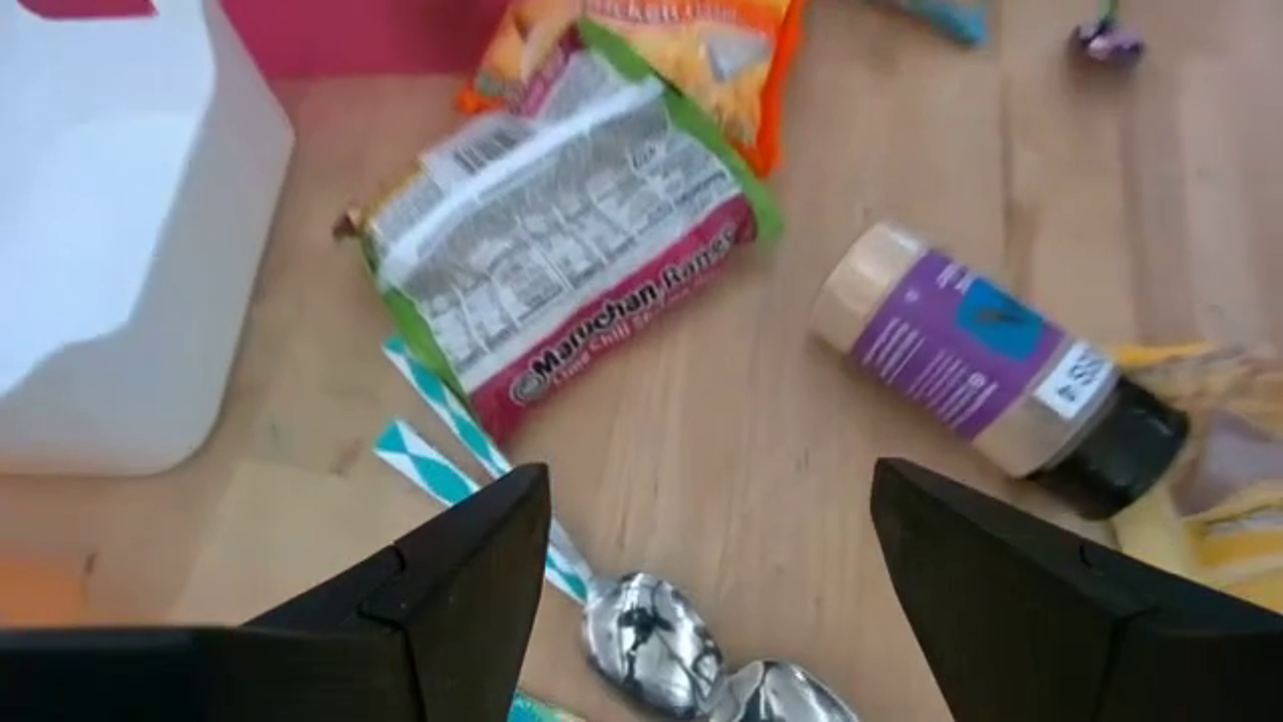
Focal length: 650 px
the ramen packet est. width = 12.9 centimeters
